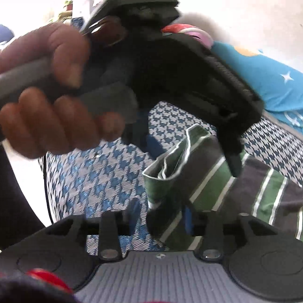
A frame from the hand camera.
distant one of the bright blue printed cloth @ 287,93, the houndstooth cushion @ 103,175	bright blue printed cloth
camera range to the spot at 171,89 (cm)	11.9
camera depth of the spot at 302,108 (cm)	33.1
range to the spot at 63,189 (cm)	21.1
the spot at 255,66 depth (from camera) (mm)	435
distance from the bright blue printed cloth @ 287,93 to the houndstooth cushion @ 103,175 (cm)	51.1
